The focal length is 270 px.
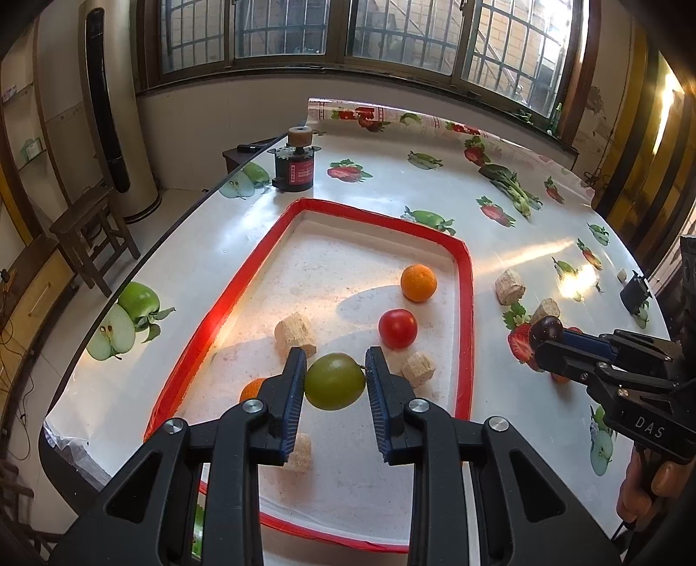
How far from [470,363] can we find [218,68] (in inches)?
72.34

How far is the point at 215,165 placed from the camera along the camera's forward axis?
155.2 centimetres

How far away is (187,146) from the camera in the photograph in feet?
4.755

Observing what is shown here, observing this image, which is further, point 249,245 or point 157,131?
point 157,131

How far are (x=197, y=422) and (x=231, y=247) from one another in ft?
0.624

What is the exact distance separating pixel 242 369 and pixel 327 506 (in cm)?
12.2

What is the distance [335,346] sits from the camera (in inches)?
8.51

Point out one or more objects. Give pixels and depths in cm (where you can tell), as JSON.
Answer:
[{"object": "wooden stool", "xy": [82, 209]}, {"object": "green fruit", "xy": [334, 381], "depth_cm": 11.1}, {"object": "red-rimmed tray", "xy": [464, 305], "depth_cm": 23.6}]

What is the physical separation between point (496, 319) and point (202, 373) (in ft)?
0.941

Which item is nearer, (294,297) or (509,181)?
(294,297)

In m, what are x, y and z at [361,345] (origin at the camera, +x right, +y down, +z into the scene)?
(0.022, 0.050, 0.219)

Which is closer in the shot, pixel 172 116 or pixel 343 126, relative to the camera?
pixel 343 126

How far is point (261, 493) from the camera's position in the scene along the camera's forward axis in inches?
5.34

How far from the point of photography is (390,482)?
14.7 cm

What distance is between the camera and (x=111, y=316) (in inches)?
7.39

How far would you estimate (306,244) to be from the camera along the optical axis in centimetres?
29.4

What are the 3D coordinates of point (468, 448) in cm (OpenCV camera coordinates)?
(4.1, 5.0, 6.4)

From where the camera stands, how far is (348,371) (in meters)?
0.114
